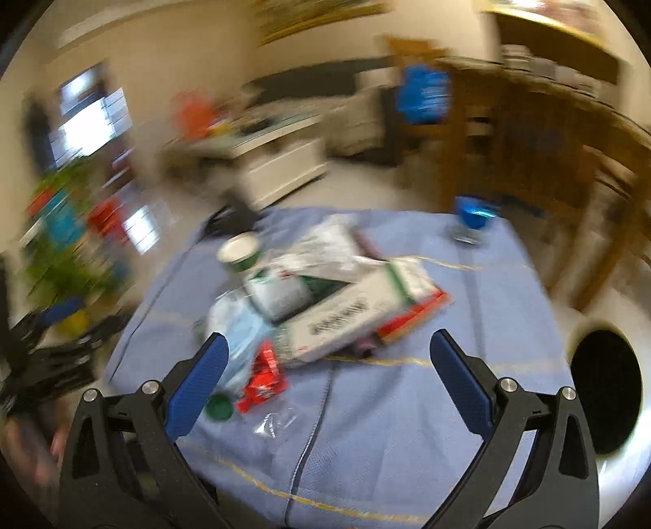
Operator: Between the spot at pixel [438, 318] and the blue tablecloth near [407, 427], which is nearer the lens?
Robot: blue tablecloth near [407, 427]
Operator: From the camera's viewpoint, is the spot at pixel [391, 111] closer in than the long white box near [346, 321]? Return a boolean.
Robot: False
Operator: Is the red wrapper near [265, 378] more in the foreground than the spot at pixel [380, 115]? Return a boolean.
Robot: True
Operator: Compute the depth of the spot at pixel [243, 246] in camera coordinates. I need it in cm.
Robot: 30.4
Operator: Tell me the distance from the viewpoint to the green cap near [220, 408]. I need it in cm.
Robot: 21.4
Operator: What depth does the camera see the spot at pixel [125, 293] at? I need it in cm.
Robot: 102.6
